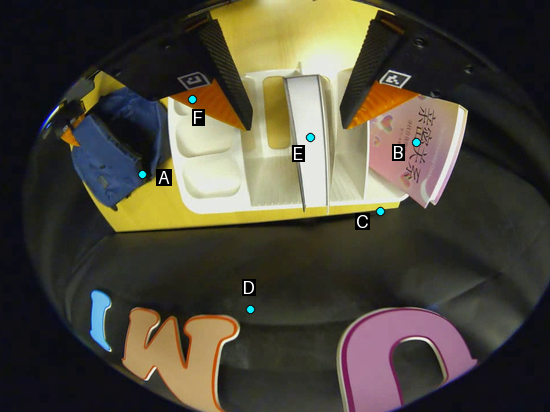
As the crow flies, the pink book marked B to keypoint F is 9.7 inches.
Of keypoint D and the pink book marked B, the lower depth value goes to the pink book marked B.
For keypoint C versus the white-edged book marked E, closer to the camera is the white-edged book marked E.
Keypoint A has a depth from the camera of 13.1 inches.
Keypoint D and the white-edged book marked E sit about 12.0 inches from each other.
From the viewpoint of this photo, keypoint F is 3.5 inches away.
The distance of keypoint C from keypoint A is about 25.5 inches.
